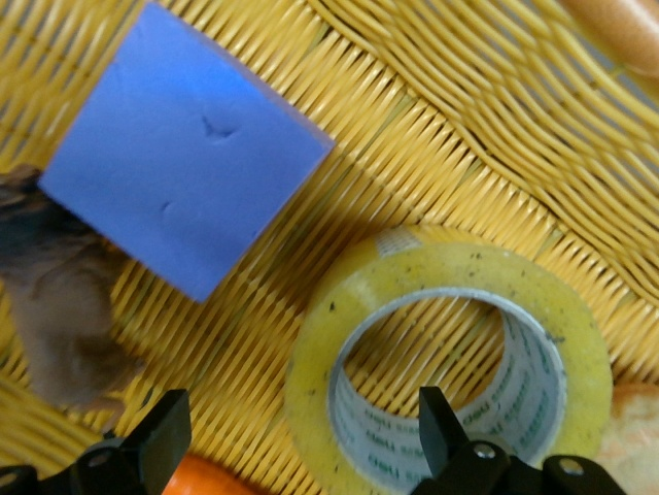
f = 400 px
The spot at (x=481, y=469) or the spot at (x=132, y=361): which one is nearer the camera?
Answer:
the spot at (x=481, y=469)
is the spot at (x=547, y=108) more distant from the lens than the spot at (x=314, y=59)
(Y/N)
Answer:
N
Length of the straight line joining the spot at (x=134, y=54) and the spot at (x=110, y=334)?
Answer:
approx. 10.4 cm
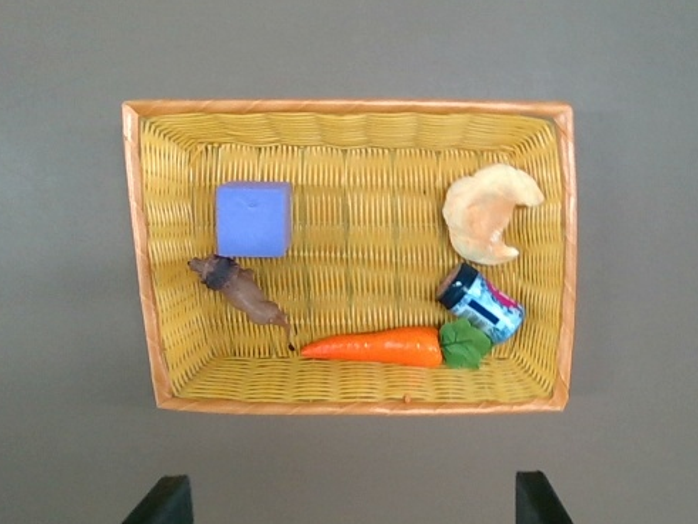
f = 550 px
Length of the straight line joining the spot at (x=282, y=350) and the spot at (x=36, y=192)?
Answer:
approx. 28.9 cm
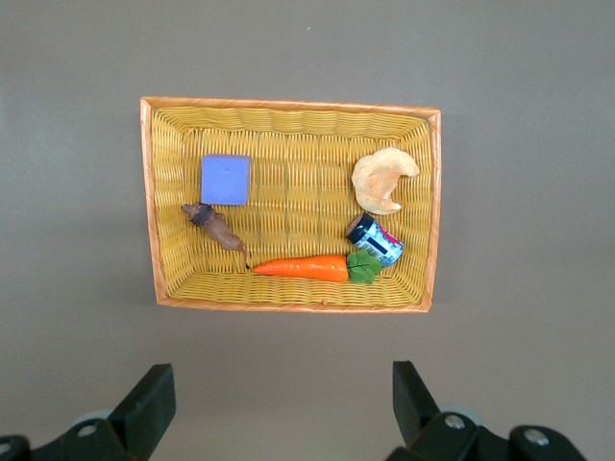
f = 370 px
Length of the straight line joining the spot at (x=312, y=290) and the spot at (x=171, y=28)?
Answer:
approx. 42.2 cm
